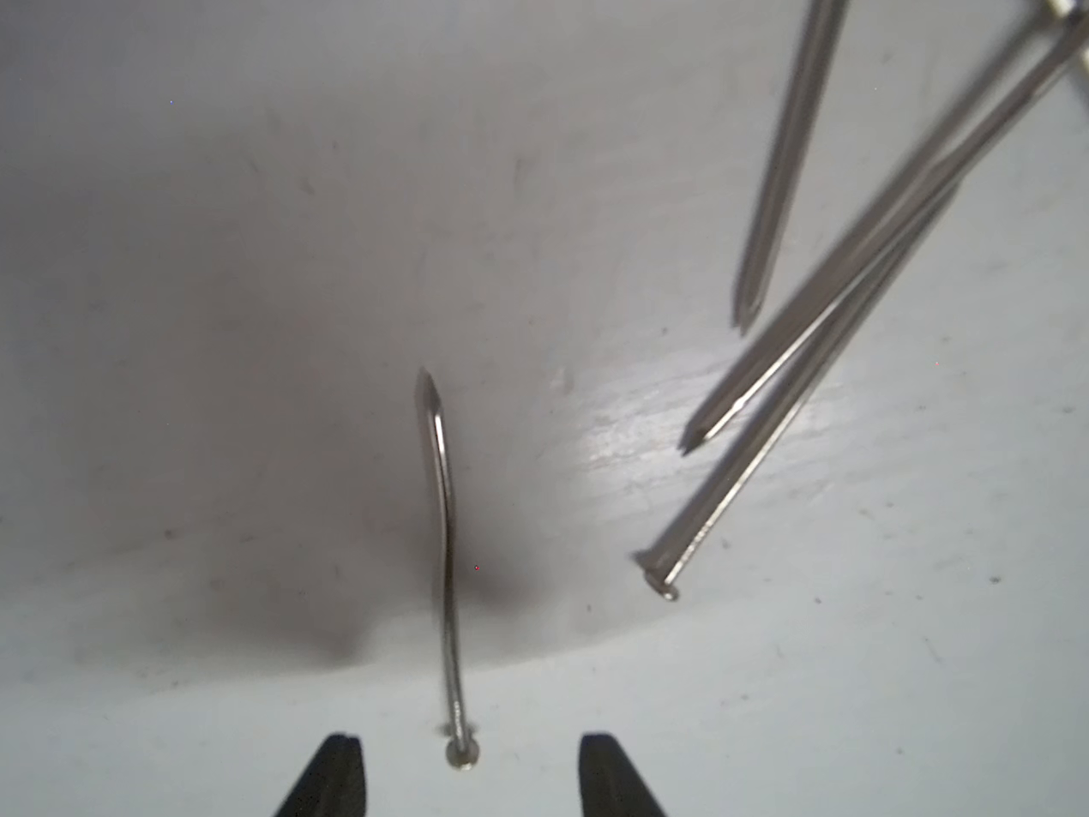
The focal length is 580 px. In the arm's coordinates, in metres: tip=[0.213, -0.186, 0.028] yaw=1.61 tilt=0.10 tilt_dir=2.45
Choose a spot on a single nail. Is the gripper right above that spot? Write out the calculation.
Single nail: at (446, 554)
Where the gripper would land: (471, 669)
Offset right in the image ~ -0.004 m
Offset up in the image ~ 0.025 m
Image right, in the arm's axes = (cos(yaw), sin(yaw)) = (cos(1.61), sin(1.61)) = (-0.039, 0.999)
Image up, in the arm's axes = (-sin(yaw), cos(yaw)) = (-0.999, -0.039)
Move = offset right * image right + offset up * image up = -0.004 * (-0.039, 0.999) + 0.025 * (-0.999, -0.039) = (-0.025, -0.005) m
Goal = tip + move = (0.213, -0.186) + (-0.025, -0.005) = (0.188, -0.191) m
Distance to move = sqrt((-0.025)**2 + (-0.005)**2) = 0.025 m
Lined up (within 0.02 m)? 0.025 >= 0.02, so no
